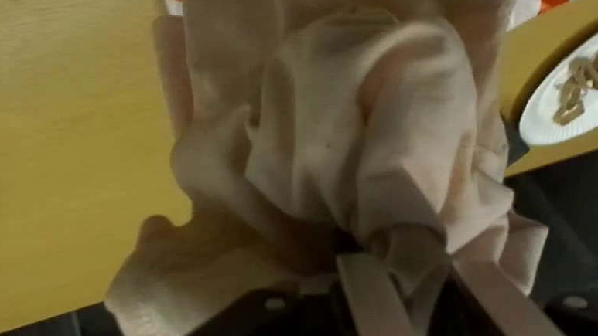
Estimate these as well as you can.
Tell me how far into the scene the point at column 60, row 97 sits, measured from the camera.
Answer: 471 mm.
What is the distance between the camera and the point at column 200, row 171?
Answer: 161 mm.
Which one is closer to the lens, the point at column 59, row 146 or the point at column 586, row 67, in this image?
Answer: The point at column 59, row 146.
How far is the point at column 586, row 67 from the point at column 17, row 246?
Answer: 703 mm.
